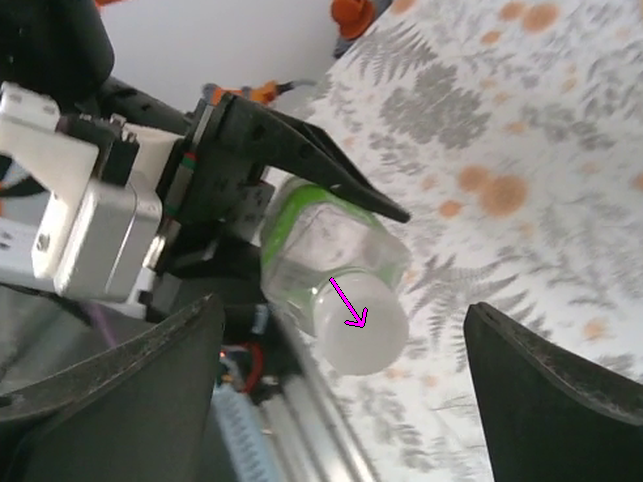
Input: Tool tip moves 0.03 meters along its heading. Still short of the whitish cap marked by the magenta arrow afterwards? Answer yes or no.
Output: no
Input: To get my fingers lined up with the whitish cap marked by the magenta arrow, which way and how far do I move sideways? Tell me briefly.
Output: 0.006 meters to the right, approximately.
